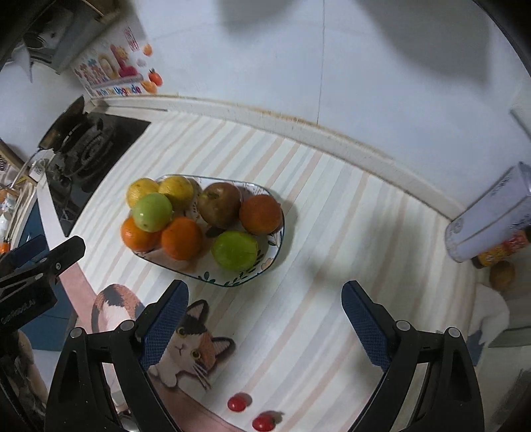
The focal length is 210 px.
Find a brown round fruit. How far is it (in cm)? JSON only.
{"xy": [261, 213], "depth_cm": 24.7}
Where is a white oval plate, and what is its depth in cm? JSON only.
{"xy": [203, 269], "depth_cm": 27.4}
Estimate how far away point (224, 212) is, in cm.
25.9
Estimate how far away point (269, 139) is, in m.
0.377
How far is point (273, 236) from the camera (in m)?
0.279
